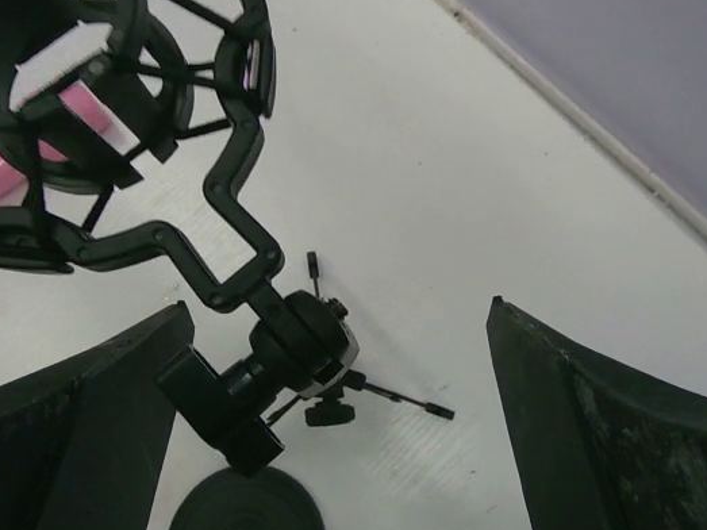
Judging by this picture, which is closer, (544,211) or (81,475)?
(81,475)

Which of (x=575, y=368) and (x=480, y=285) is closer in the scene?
(x=575, y=368)

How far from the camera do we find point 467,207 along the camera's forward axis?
440mm

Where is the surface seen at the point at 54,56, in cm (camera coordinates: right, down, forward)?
(-26.3, -18.4, 46.0)

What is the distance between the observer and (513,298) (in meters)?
0.424

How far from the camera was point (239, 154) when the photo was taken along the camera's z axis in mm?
110

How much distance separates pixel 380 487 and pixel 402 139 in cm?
27.7

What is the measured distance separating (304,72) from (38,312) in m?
0.293

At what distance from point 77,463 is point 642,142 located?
0.480 m

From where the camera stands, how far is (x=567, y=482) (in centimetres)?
9.5

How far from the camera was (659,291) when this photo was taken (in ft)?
1.407

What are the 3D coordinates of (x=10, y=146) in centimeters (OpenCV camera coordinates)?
(-6.5, -2.3, 10.0)

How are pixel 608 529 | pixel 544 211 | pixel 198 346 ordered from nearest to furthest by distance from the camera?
pixel 608 529 → pixel 198 346 → pixel 544 211

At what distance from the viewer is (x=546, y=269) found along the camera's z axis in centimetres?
43.0

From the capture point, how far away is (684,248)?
0.438 meters

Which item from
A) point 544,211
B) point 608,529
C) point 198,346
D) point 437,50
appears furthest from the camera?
point 437,50

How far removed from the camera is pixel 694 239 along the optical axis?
44.0 cm

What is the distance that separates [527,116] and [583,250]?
0.416ft

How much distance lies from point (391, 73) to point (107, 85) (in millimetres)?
397

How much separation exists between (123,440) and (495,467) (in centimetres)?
34.5

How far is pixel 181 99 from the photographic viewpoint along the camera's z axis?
13.0cm

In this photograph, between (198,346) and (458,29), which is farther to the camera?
(458,29)

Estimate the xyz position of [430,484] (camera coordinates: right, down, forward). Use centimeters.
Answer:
(5.6, 16.0, 39.1)
